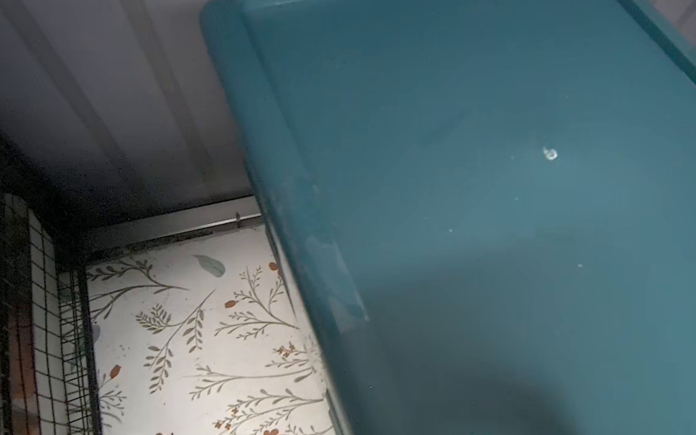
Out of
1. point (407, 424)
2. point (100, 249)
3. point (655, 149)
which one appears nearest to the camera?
point (407, 424)

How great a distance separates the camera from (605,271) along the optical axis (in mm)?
108

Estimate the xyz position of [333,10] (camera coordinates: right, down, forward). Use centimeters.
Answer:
(-0.4, -7.5, 16.5)

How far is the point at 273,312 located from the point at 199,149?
13.9cm

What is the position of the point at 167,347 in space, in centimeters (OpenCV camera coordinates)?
(-13.3, 9.2, 32.3)

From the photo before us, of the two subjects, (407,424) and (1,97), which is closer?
(407,424)

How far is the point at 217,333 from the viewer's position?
1.076 ft

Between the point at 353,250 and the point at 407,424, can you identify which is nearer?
the point at 407,424

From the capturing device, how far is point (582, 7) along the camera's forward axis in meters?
0.167

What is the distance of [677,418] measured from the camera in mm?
89

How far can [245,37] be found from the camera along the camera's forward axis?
0.494ft

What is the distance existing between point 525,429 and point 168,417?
0.926ft

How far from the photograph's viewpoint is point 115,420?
0.300 meters

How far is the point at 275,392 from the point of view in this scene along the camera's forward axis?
30.7cm

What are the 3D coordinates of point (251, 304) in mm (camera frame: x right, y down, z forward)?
(-75, 66, 339)

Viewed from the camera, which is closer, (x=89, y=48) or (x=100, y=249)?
(x=89, y=48)

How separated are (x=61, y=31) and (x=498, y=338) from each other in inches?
11.25

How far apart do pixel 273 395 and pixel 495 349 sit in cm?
24.5

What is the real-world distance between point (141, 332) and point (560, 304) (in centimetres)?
31.5

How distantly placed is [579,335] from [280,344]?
259mm

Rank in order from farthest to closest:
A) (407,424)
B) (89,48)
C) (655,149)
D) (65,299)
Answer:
(65,299) > (89,48) > (655,149) > (407,424)

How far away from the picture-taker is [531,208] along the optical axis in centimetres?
12.2

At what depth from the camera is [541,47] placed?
15.6 centimetres
